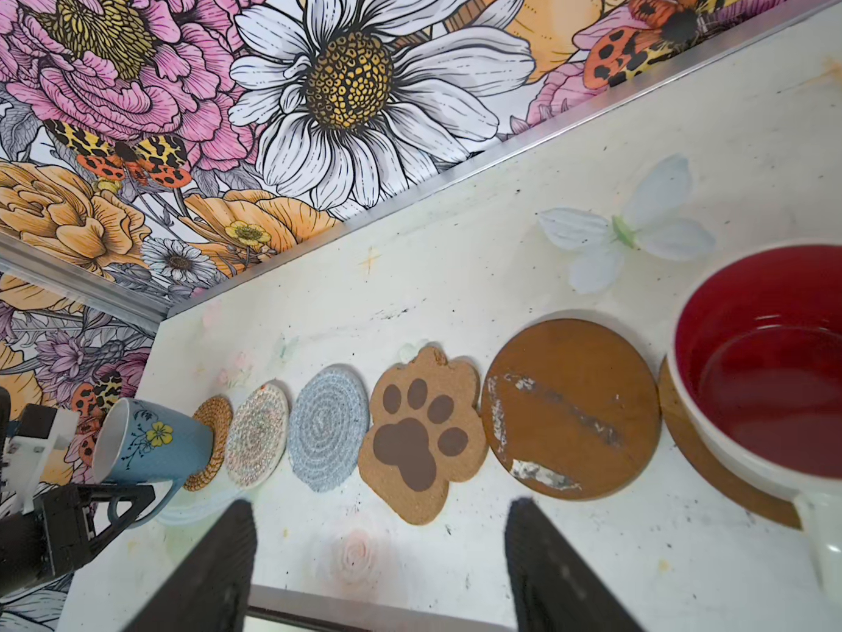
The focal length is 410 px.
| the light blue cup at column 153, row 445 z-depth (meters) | 0.44 |
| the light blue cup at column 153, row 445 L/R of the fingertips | left |
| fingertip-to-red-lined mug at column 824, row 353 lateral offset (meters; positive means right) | 0.21 |
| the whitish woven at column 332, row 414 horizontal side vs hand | left |
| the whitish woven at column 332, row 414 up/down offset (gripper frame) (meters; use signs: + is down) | 0.19 |
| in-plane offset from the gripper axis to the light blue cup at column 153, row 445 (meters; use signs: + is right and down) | [-0.24, 0.25] |
